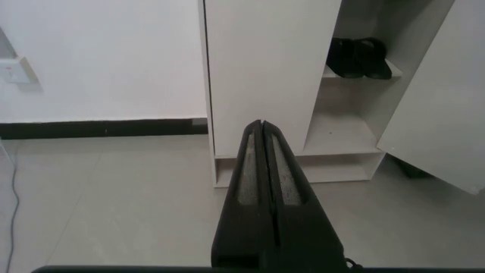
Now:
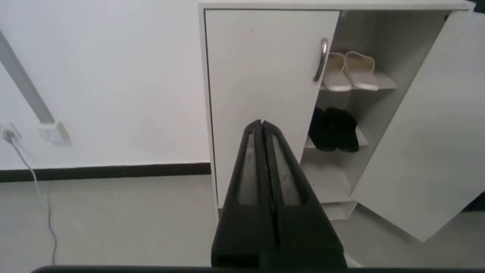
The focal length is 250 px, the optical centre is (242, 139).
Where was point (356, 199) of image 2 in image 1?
[384, 149]
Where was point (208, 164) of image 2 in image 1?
[205, 121]
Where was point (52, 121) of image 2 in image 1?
[14, 56]
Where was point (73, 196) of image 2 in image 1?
[45, 155]
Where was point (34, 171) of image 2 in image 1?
out of view
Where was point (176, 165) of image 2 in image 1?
[167, 121]
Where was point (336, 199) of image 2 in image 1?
[358, 151]
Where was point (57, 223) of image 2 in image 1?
[22, 183]
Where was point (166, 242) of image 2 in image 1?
[152, 204]
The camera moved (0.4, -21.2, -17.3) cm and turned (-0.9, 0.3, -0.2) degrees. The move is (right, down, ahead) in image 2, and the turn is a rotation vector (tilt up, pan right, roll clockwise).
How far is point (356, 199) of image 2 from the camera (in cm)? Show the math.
In image 1: (384, 149)
Lens distortion: small
Without the rotation = (384, 149) rotated by (0.9, -0.3, 0.2) degrees = (382, 146)
Shift in y = 146 - 199 = -53 px
Pixels from centre = 146 - 139 = 7 px
Depth = (focal length * move down - pixels from centre * move ahead) / shift = (250 * (-21.2) - 7 * (-17.3)) / (-53) = (-5300 - (-121.1)) / (-53) = -5178.9 / (-53) = 97.7 cm
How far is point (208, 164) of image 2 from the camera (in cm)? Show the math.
In image 1: (205, 121)
Lens distortion: small
Without the rotation = (205, 121) rotated by (0.9, -0.3, 0.2) degrees = (204, 117)
Shift in y = 117 - 164 = -47 px
Pixels from centre = 117 - 139 = -22 px
Depth = (focal length * move down - pixels from centre * move ahead) / shift = (250 * (-21.2) - (-22) * (-17.3)) / (-47) = (-5300 - 380.6) / (-47) = -5680.6 / (-47) = 120.9 cm
